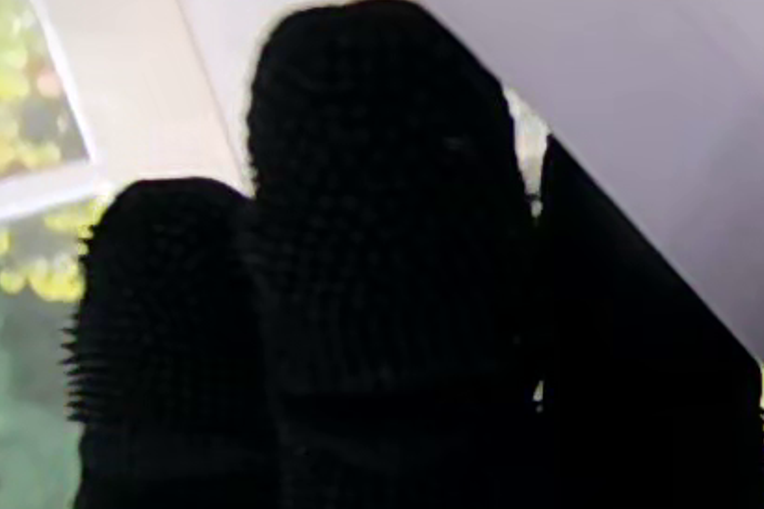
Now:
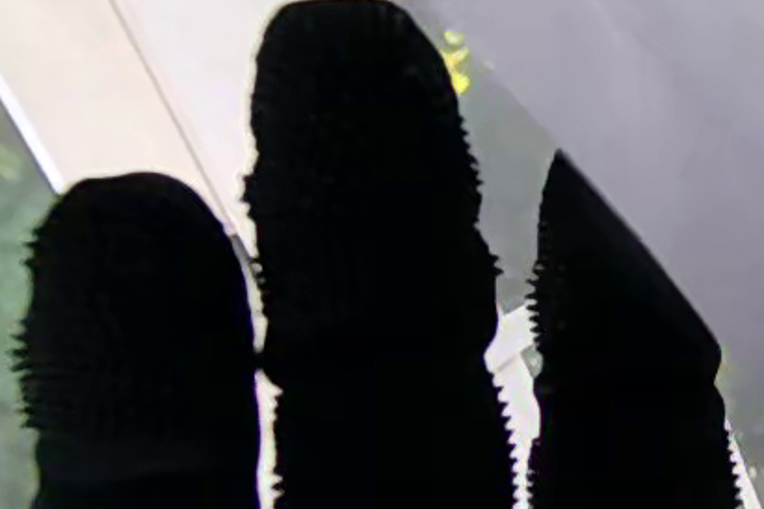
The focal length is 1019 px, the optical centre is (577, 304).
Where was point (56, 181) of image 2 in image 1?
hidden
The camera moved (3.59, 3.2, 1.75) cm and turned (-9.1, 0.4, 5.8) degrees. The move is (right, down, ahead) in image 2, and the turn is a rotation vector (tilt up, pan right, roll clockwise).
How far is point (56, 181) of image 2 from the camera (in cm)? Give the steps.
In image 1: hidden, so can't triangulate
Depth: about 35.4 cm
